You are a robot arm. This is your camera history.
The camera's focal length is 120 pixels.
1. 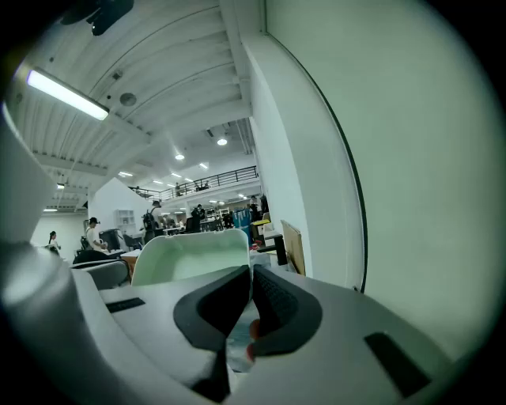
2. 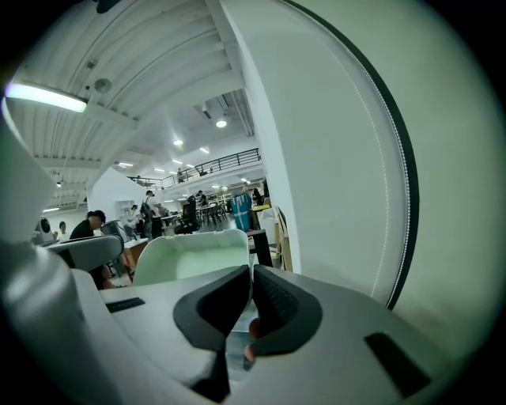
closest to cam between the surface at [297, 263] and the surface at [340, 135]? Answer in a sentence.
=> The surface at [340, 135] is closer to the camera.
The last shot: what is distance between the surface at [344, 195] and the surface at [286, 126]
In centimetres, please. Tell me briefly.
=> Around 13.0 cm, point to point.
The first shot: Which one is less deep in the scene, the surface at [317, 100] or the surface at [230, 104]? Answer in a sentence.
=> The surface at [317, 100] is closest.
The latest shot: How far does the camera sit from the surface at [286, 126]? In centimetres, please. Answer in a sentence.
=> The depth is 14.9 cm.
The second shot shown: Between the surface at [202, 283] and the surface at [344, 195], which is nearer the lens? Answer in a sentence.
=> The surface at [202, 283] is nearer.
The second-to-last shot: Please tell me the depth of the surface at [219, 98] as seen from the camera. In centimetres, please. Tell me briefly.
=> Roughly 157.8 cm from the viewpoint.
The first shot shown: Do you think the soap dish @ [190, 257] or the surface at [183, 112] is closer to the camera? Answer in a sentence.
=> The soap dish @ [190, 257] is closer.
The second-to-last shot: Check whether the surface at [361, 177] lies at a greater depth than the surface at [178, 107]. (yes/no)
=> No.
